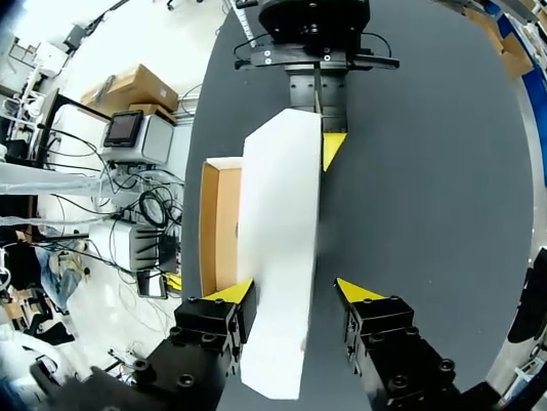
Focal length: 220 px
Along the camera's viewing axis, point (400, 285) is twenty-six centimetres out.
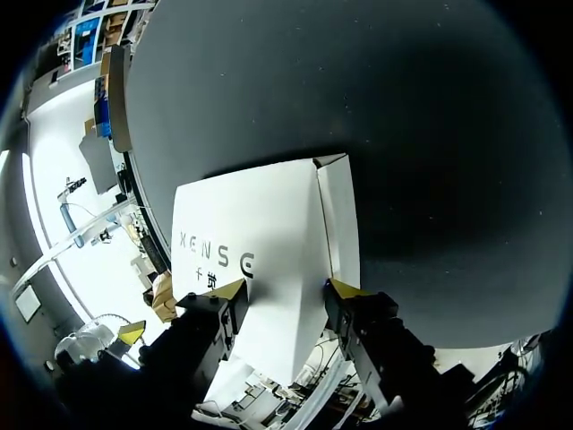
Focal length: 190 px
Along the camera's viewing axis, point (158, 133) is twenty-nine centimetres out.
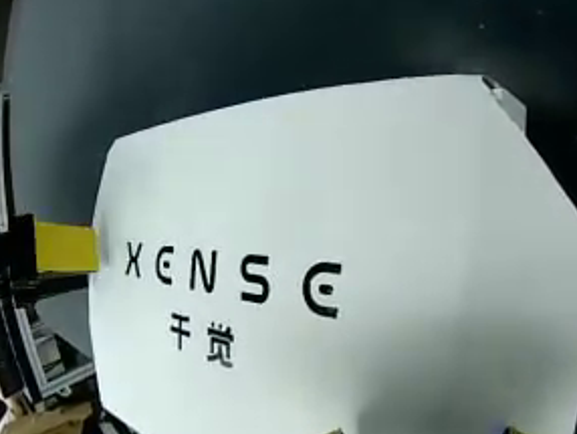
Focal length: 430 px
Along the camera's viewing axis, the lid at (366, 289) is eleven centimetres out.
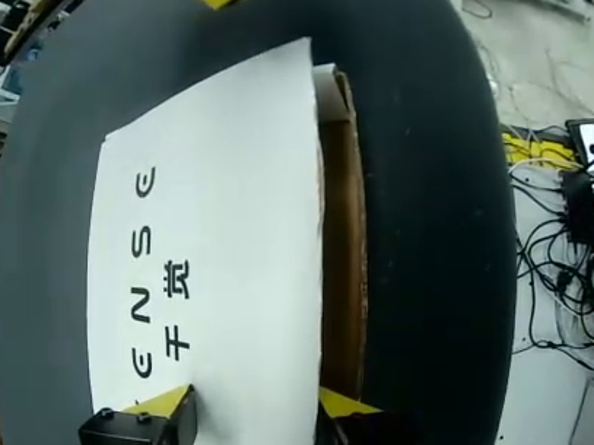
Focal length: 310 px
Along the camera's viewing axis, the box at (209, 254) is eleven centimetres out.
